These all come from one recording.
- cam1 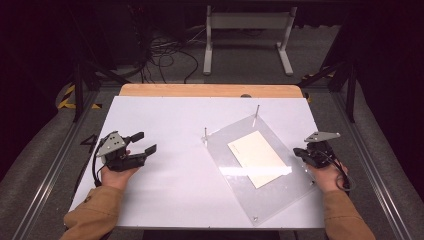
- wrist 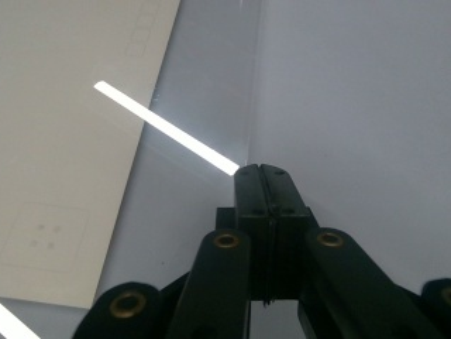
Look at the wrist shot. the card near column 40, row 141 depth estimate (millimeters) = 143
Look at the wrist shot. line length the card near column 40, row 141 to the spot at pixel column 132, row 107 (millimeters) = 44
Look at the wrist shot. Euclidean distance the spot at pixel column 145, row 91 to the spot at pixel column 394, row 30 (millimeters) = 156
